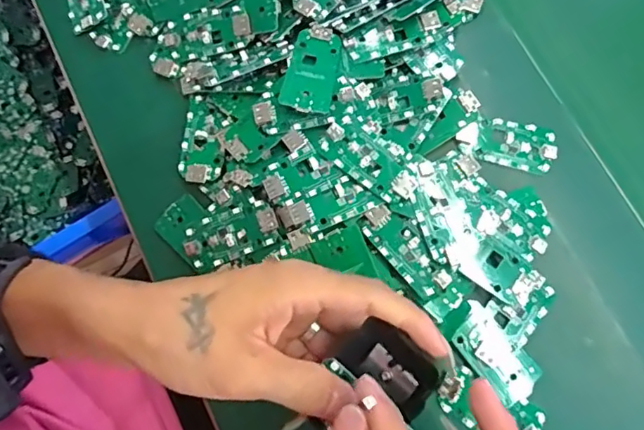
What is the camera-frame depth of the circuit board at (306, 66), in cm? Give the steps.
Opposite edges: (327, 31), (299, 112)
Real span across the line of sight ≈ 5.5 cm
Apparent span = √((327 - 299)² + (112 - 31)²) = 86 px
Focal length ≈ 530 px
Depth = focal length × real span / apparent span = 530 × 5.5 / 86 = 33.9 cm
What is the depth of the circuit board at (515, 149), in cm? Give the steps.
Opposite edges: (477, 135), (558, 155)
Real span across the line of sight ≈ 5.5 cm
Apparent span = √((558 - 477)² + (155 - 135)²) = 83 px
Depth = focal length × real span / apparent span = 530 × 5.5 / 83 = 35.1 cm
